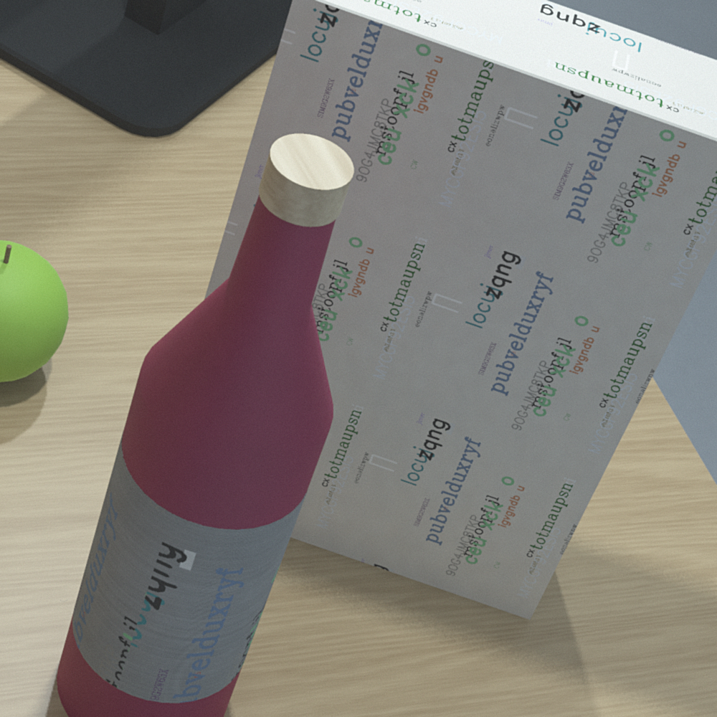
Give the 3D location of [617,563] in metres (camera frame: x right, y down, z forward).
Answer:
(0.130, 0.103, 1.068)

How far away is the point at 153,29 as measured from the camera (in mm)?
1272

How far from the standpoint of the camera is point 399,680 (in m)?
0.976

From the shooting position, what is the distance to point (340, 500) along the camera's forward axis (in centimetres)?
99.9

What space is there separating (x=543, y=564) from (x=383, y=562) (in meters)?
0.078

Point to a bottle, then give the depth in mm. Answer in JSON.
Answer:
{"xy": [212, 466], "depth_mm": 786}

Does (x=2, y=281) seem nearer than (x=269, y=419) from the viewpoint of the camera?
No

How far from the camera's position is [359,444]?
973 mm

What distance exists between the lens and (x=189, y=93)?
4.066 ft

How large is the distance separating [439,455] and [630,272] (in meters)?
0.140

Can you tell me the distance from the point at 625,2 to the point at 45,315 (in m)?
2.067

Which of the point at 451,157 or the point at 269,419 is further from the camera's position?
the point at 451,157

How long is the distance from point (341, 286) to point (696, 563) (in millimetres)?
280

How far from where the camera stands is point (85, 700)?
89.7 cm

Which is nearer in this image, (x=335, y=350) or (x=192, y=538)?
(x=192, y=538)

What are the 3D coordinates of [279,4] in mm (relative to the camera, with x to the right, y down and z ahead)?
(-50, -222, 1331)

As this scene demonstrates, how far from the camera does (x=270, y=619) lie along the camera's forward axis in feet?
3.221

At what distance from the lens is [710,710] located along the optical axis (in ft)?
3.326
